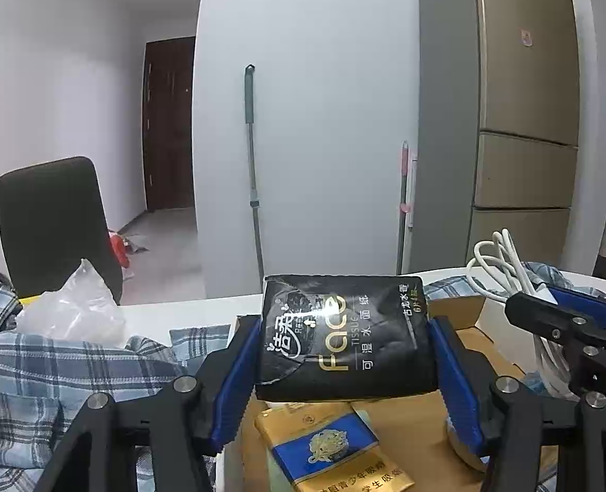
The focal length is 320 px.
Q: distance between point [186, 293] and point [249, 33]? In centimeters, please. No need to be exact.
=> Just about 155 cm.
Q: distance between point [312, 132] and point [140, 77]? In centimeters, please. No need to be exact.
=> Just about 328 cm.
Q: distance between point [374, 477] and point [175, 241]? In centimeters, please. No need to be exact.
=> Just about 297 cm.
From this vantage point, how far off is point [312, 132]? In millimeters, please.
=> Its depth is about 1241 mm.
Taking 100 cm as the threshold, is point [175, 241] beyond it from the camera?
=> Yes.
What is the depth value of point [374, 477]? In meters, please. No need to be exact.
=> 0.13 m or so.
